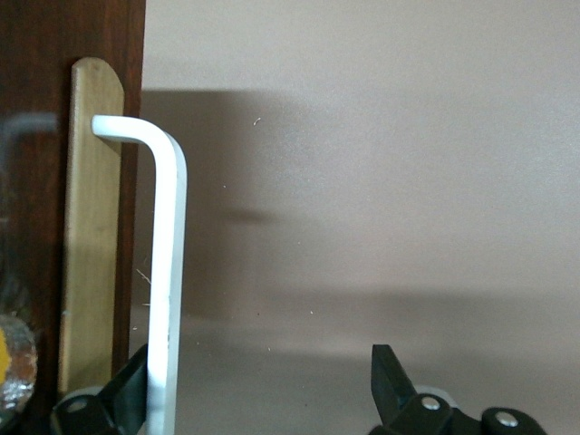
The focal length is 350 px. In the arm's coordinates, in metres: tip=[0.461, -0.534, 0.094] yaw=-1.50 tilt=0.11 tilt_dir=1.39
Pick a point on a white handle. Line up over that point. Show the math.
White handle: at (165, 272)
Spot straight below the gripper: (293, 295)
Offset right in the picture ≈ -0.029 m
Offset up in the picture ≈ 0.047 m
Picture right, in the arm's axes = (cos(yaw), sin(yaw)) = (cos(-1.50), sin(-1.50)) = (0.071, -0.997)
Picture up, in the arm's axes = (-sin(yaw), cos(yaw)) = (0.997, 0.071)
Move = offset right · picture right + offset up · picture up = -0.029 · (0.071, -0.997) + 0.047 · (0.997, 0.071) = (0.045, 0.032) m
New position = tip + move = (0.461, -0.534) + (0.045, 0.032) = (0.506, -0.502) m
Length of the move = √(0.045² + 0.032²) = 0.055 m
Already lined up (within 0.02 m)? 0.055 ≥ 0.02, so no
